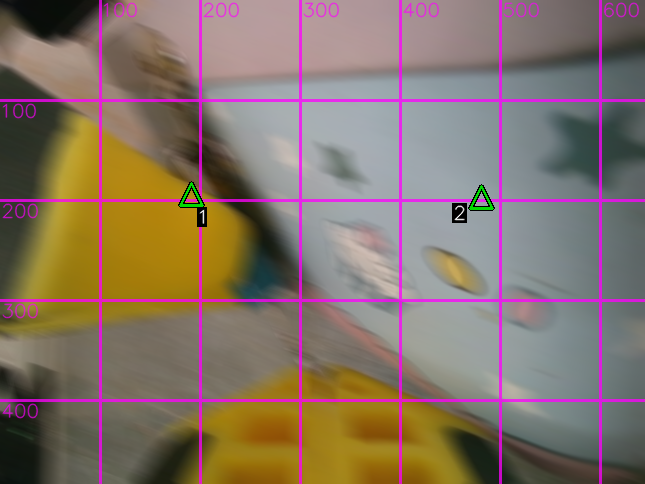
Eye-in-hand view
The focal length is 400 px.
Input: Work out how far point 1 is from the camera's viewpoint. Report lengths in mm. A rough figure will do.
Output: Approximately 77 mm.
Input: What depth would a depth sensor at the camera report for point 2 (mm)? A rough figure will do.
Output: Approximately 43 mm.
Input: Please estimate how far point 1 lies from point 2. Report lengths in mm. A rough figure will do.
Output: Approximately 55 mm.
